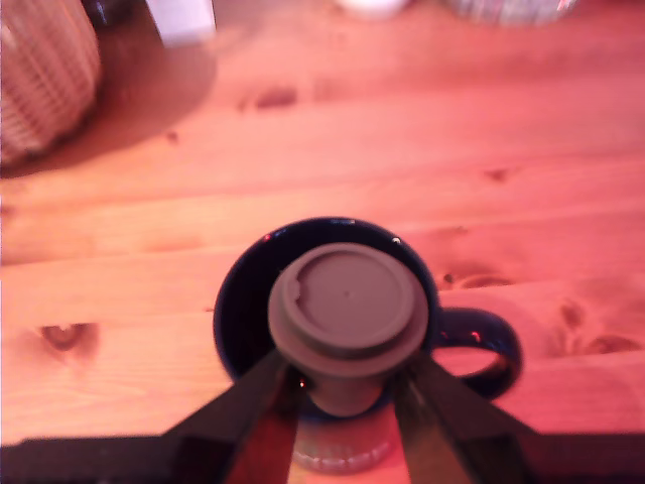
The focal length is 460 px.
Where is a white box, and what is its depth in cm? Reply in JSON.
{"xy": [181, 15], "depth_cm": 43.9}
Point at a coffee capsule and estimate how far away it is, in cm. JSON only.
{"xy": [346, 303], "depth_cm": 9.7}
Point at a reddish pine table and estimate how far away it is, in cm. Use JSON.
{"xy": [403, 151], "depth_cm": 35.0}
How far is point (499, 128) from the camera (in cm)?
35.7
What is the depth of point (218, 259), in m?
0.298
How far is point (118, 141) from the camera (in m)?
0.372
